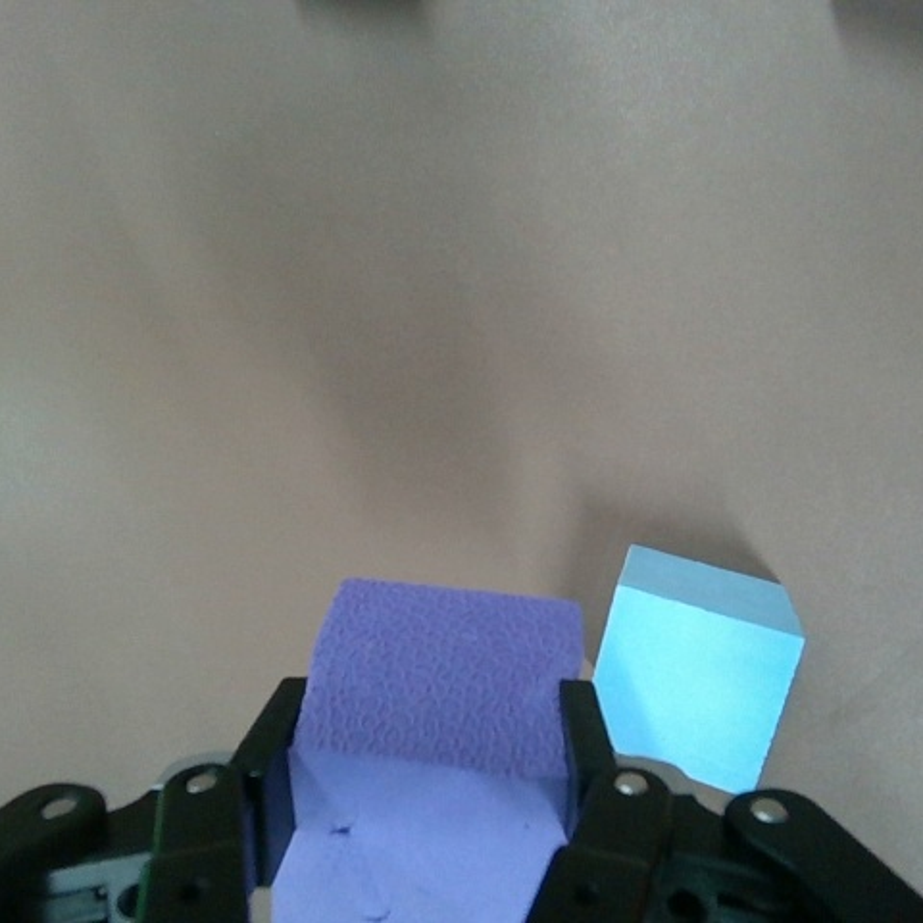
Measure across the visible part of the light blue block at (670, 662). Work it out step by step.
Actual size ≈ 6.1 cm
Opposite edges: (602, 641), (787, 699)
Size in pixels = √((787 − 602)² + (699 − 641)²) = 194 px
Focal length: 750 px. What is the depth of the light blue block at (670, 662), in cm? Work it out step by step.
Depth = focal length × actual size / size in pixels = 750 × 6.1 / 194 = 23.6 cm
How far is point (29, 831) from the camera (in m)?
0.101
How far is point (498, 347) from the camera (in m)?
0.307
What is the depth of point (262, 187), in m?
0.326
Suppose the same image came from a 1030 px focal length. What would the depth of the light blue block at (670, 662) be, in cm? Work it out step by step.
Depth = focal length × actual size / size in pixels = 1030 × 6.1 / 194 = 32.4 cm
